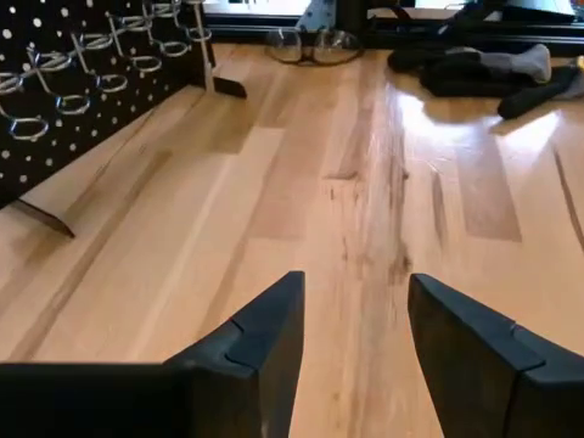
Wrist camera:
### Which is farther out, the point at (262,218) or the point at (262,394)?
The point at (262,218).

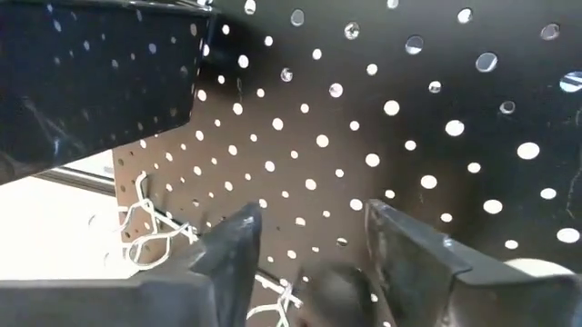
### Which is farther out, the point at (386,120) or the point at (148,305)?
The point at (386,120).

